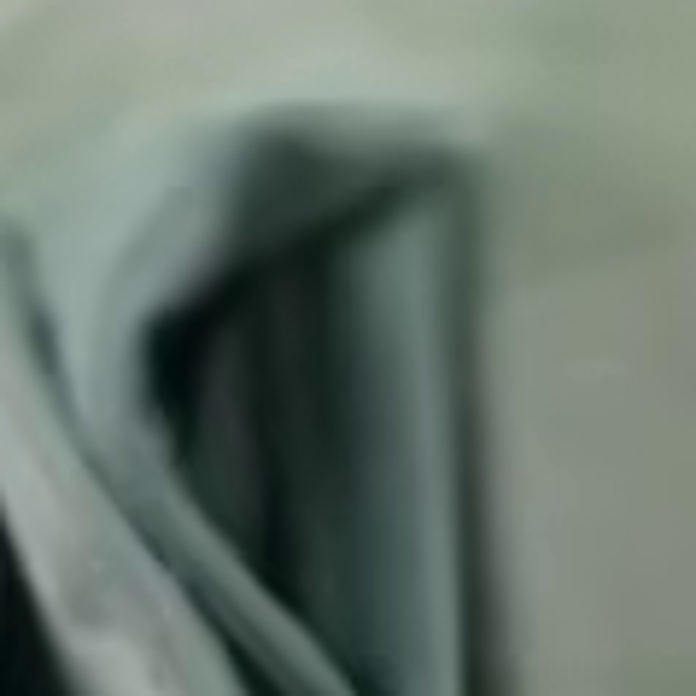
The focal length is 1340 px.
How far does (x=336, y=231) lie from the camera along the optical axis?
0.16 metres

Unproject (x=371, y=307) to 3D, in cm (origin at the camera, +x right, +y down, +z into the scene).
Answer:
(0.3, -0.5, 15.8)

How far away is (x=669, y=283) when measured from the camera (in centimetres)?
13.6

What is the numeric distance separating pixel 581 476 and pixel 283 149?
50 mm

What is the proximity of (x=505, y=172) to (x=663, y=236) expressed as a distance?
1.8cm

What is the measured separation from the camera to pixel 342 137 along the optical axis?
0.15 m

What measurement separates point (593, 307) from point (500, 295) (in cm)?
1.1

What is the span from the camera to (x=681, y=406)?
0.451ft

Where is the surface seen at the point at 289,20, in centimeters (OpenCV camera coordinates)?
(-0.7, -3.6, 15.8)

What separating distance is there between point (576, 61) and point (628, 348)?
2.8 centimetres

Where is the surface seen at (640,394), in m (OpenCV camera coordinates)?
(0.029, 0.005, 0.140)

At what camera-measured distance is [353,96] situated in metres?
0.15

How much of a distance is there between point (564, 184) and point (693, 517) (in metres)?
0.04

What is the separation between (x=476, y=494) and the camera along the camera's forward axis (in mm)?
156

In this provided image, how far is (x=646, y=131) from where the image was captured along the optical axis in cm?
13.4

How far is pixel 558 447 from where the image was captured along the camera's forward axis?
148 mm

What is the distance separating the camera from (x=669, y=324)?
5.38 inches
